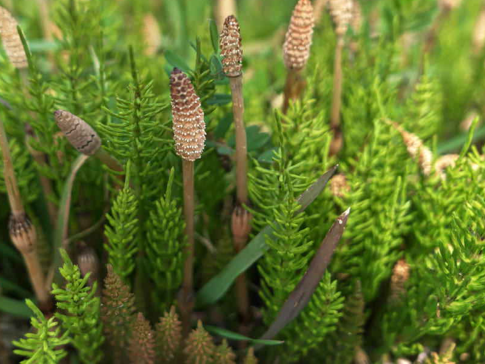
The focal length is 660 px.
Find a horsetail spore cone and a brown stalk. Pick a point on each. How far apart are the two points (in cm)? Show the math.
Horsetail spore cone: at (187, 153), depth ~ 22.9 cm
Brown stalk: at (241, 153), depth ~ 25.4 cm
Offset across the image ~ 2.1 cm
Depth offset = 25.4 - 22.9 = 2.5 cm
Distance = sqrt(offset across the image**2 + depth offset**2) = sqrt(2.1**2 + 2.5**2) = 3.3 cm
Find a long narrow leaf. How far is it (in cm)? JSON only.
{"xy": [253, 250], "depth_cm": 25.5}
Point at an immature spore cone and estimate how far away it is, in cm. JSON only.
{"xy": [186, 117], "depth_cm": 21.9}
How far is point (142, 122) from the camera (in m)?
0.252
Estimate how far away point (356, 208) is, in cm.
27.3
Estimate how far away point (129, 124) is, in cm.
25.0
